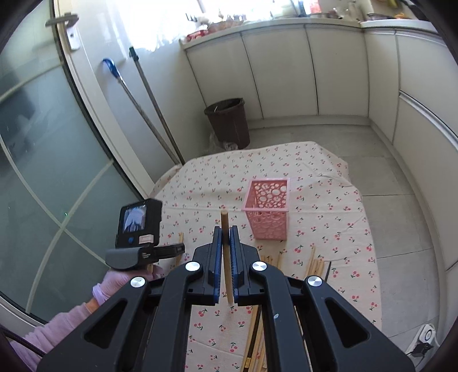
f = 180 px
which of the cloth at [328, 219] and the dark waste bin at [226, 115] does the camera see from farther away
the dark waste bin

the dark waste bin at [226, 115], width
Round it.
approx. 0.22 metres

